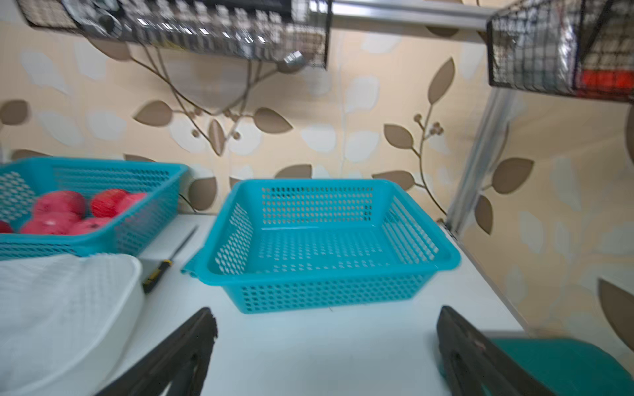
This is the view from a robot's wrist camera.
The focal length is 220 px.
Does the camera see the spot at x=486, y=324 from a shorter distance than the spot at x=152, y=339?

No.

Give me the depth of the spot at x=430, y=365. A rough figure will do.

Approximately 11 inches.

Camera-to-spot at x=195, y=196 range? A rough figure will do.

Approximately 22 inches.

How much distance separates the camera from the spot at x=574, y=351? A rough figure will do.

Approximately 10 inches.

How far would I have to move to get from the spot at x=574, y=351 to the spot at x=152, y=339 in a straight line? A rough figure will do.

Approximately 21 inches.

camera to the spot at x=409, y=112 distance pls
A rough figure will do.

Approximately 19 inches.

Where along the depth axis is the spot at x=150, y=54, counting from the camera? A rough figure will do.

Approximately 17 inches.

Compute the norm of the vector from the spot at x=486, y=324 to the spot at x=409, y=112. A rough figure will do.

Approximately 15 inches.

